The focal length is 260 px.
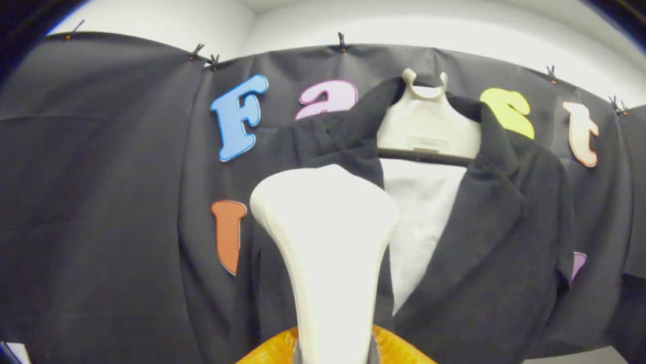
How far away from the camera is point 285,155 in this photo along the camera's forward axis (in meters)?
0.29

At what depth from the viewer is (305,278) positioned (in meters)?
0.11

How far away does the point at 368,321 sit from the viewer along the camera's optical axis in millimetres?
103

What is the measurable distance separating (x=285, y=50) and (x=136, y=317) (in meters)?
1.20

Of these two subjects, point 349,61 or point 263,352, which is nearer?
point 263,352

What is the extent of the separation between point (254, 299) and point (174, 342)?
751mm

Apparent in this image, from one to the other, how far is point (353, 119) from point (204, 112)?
79.5cm

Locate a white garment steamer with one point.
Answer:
(326,268)

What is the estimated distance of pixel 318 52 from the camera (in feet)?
2.76

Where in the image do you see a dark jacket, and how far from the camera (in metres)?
(497,253), 0.199 metres

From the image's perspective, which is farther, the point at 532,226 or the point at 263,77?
the point at 263,77

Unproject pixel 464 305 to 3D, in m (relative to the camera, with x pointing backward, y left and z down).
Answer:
(-0.194, -0.139, 0.132)

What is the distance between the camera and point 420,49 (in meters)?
0.73

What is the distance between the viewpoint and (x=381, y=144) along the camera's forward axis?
0.27 m

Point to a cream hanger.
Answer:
[426,124]

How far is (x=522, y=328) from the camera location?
0.550 ft

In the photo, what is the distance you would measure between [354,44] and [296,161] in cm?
78.8

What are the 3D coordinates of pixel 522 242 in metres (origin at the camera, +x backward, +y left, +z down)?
(-0.196, -0.202, 0.058)

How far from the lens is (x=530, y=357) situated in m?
0.15
